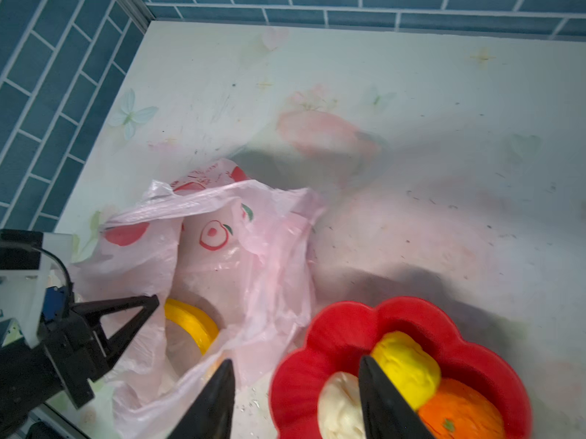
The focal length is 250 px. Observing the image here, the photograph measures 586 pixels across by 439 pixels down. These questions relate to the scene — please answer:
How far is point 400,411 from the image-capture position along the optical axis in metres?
0.065

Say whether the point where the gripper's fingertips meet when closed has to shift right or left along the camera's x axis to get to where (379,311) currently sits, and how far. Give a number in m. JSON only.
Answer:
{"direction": "right", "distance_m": 0.095}

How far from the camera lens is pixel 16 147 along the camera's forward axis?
0.452m

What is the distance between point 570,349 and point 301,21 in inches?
23.50

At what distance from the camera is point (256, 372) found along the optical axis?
11.55 inches

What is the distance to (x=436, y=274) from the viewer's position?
304mm

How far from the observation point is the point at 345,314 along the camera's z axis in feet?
0.906

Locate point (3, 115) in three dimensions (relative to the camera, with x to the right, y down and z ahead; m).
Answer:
(-0.495, -0.167, 0.430)

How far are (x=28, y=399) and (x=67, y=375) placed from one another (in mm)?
25

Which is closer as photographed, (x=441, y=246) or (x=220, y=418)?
(x=220, y=418)

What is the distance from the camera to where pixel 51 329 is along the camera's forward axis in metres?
0.197

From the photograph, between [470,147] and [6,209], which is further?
[6,209]

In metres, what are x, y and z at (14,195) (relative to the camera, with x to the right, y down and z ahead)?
(-0.518, -0.042, 0.461)

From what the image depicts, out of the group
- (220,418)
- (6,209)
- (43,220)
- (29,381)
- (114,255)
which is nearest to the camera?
(220,418)

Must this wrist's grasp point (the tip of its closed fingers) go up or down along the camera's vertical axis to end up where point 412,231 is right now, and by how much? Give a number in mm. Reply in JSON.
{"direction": "up", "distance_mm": 38}

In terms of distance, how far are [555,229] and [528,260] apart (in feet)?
0.158

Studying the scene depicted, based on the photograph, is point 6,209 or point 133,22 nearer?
point 6,209

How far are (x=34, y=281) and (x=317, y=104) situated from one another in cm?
39.5

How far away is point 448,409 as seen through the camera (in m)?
0.224

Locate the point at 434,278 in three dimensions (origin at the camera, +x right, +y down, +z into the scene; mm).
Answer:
(175, 70, 303)

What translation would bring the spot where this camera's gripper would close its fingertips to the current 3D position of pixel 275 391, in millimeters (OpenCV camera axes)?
(-18, 125, 176)

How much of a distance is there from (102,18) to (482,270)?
2.664 feet

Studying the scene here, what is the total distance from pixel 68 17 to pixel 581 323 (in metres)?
0.901

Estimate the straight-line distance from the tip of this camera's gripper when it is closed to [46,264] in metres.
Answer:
0.228

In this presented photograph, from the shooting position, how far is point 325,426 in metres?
0.237

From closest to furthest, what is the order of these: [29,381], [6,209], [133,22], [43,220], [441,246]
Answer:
[29,381] → [441,246] → [6,209] → [43,220] → [133,22]

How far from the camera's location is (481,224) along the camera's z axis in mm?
307
